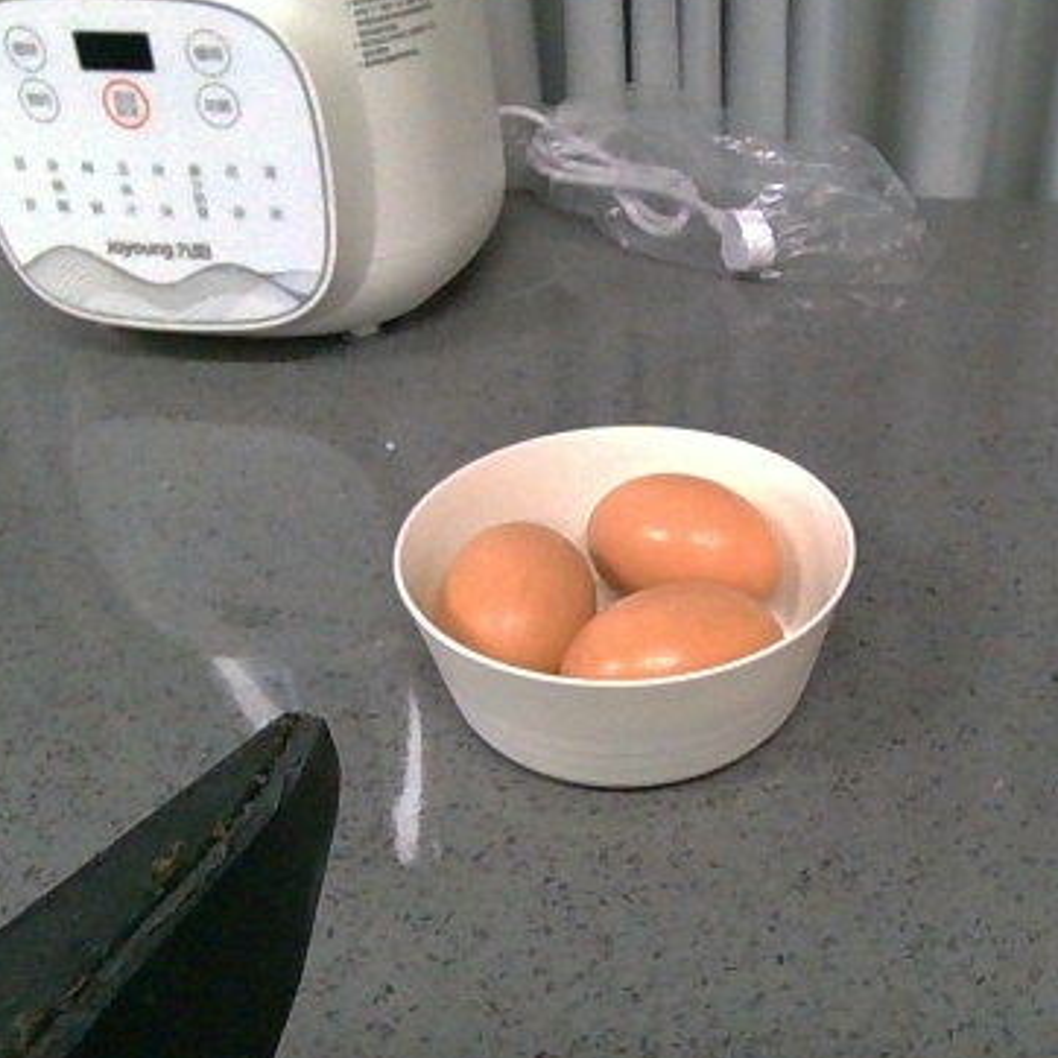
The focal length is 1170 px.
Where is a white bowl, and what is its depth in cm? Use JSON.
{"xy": [577, 732], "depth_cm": 26.9}
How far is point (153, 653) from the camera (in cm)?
33.5
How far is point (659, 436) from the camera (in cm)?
34.8
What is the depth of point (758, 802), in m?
0.285
